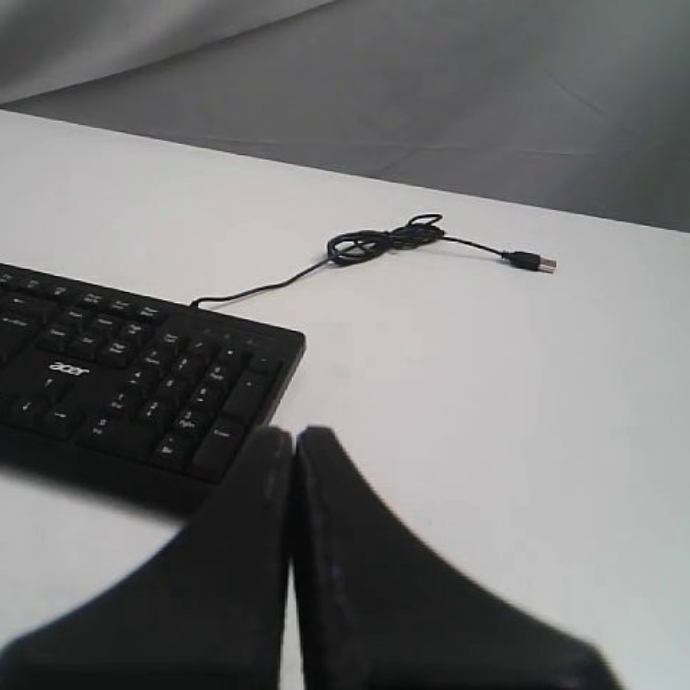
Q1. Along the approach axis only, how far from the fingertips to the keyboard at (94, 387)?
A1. Along where the gripper points, the separation between its tips and the keyboard at (94, 387) is 23.4 centimetres.

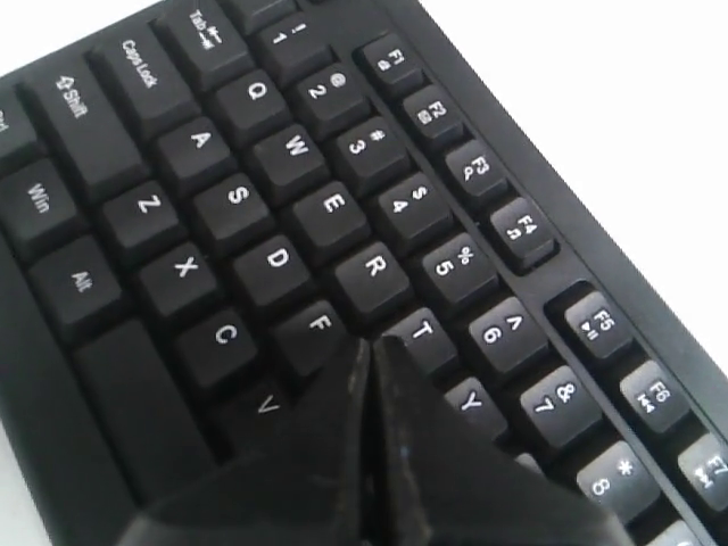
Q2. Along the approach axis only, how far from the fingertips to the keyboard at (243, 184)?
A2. Along where the gripper points, the separation between its tips and the keyboard at (243, 184) is 3.5 centimetres.

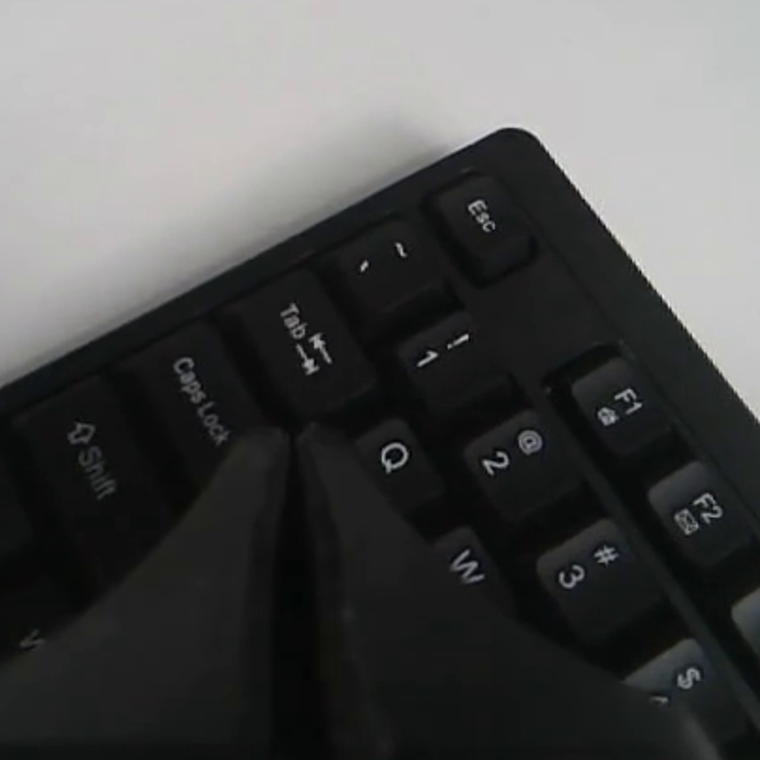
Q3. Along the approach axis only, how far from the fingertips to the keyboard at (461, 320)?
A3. Along where the gripper points, the separation between its tips and the keyboard at (461, 320) is 3.9 centimetres.

